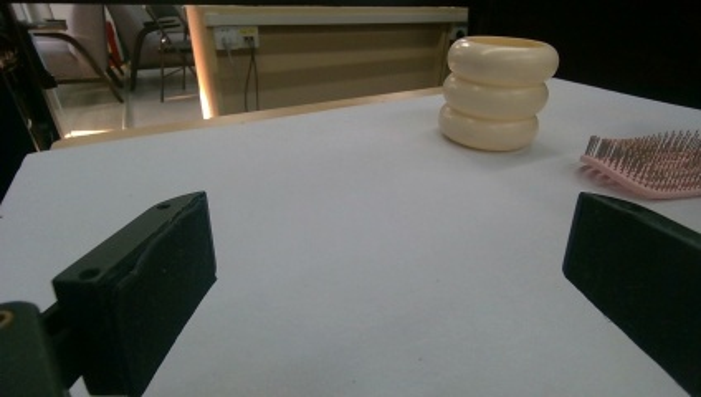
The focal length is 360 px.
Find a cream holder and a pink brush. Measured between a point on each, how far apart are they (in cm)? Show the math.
Cream holder: pixel (498, 93), depth ≈ 33.2 cm
Pink brush: pixel (645, 164), depth ≈ 31.2 cm
Offset in the image plane ≈ 13.9 cm
Depth offset = 33.2 - 31.2 = 2.0 cm
Total distance = √(offset in the image plane² + depth offset²) = √(13.9² + 2.0²) = 14.0 cm
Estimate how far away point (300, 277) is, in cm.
20.3
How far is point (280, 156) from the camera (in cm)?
34.5
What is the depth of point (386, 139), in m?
0.387
